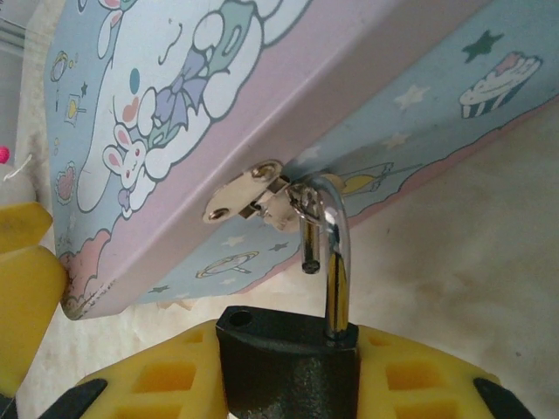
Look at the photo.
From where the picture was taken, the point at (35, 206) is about 19 centimeters away.
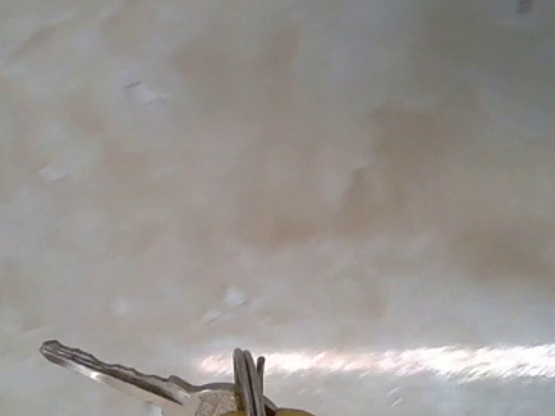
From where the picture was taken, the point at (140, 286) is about 21 centimeters away.
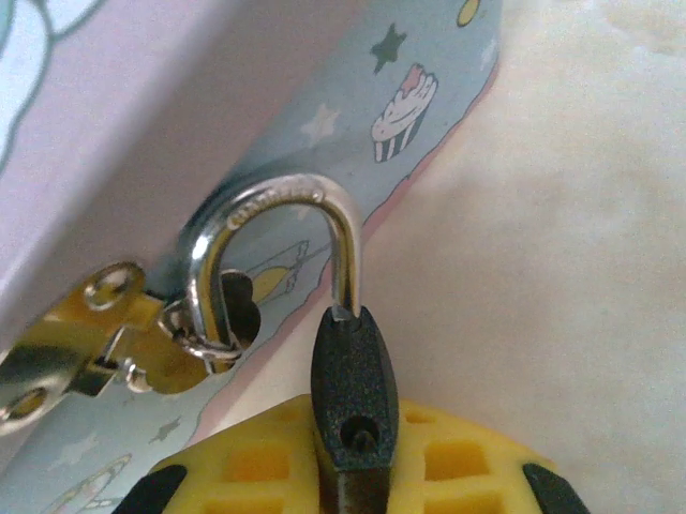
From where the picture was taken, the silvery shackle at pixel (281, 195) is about 6 centimeters away.
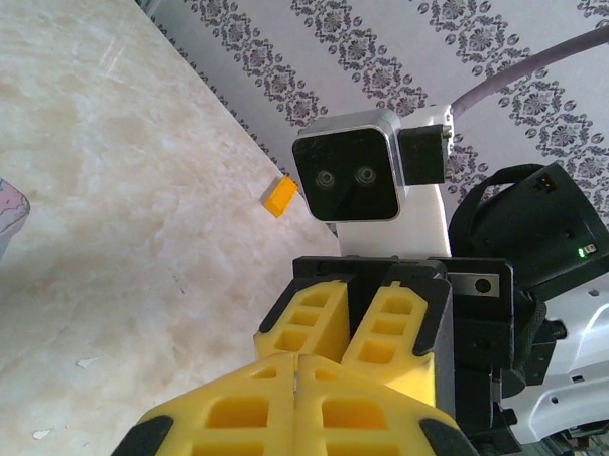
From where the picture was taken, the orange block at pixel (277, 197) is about 58 centimeters away.
